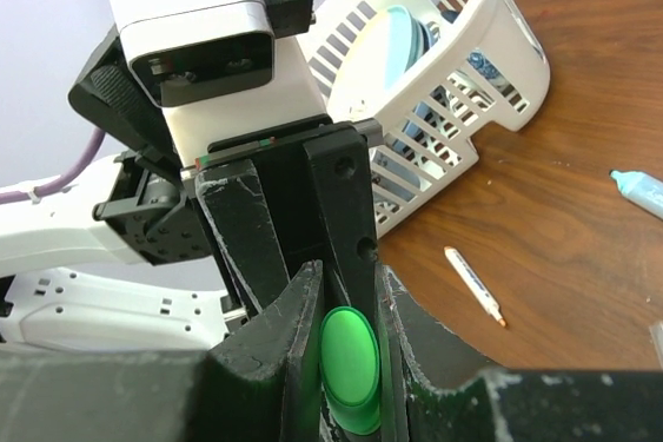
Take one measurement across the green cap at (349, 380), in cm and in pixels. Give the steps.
Actual size ≈ 3.1 cm
Edges: (348, 306), (351, 432)
Size in the image = √((351 - 348)² + (432 - 306)²) = 126 px
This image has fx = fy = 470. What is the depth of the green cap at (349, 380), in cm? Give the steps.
Distance = focal length × actual size / size in the image = 470 × 3.1 / 126 = 11.6 cm
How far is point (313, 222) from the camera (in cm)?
19.1
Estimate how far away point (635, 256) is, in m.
0.355
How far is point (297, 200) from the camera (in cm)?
18.4
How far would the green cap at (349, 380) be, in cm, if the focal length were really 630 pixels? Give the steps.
Distance = focal length × actual size / size in the image = 630 × 3.1 / 126 = 15.5 cm
